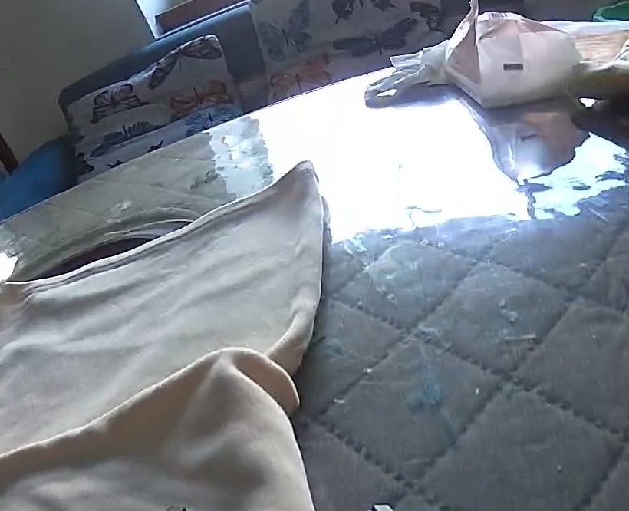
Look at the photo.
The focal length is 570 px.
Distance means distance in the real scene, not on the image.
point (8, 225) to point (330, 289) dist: 57.9 centimetres
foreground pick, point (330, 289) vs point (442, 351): point (442, 351)
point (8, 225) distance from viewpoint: 68.4 centimetres
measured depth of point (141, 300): 34.4 centimetres
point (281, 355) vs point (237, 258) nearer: point (281, 355)
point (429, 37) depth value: 171.6 centimetres
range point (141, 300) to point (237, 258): 6.8 centimetres
